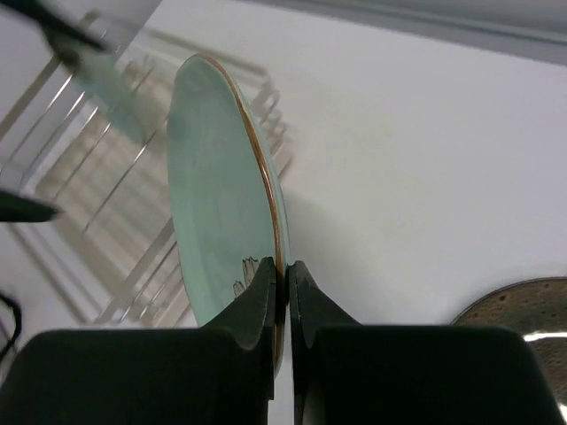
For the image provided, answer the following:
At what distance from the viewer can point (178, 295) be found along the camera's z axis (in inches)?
16.17

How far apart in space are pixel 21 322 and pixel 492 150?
2.332ft

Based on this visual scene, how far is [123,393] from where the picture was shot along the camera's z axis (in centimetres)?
3.0

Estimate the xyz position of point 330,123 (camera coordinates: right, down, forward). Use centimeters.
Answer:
(5.3, -12.4, 46.3)

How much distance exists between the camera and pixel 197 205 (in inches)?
9.66

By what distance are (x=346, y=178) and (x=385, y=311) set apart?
0.531 feet

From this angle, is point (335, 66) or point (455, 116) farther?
point (335, 66)

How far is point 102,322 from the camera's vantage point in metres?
0.332

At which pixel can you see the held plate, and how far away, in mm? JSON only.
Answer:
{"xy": [98, 204], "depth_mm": 546}

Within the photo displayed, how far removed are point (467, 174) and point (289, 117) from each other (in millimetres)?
245

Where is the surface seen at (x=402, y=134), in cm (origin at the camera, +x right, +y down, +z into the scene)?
(13.6, -10.0, 42.0)

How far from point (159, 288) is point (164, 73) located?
372 millimetres

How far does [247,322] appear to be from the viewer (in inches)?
3.23

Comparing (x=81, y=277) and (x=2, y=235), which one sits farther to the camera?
(x=2, y=235)

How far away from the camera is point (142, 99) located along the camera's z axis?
59.3 centimetres

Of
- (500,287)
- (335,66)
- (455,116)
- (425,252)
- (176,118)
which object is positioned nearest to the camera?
(176,118)

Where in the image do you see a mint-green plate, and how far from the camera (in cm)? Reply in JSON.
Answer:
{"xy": [217, 204], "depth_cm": 21.9}

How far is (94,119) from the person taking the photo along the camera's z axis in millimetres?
606

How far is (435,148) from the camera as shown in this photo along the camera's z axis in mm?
398
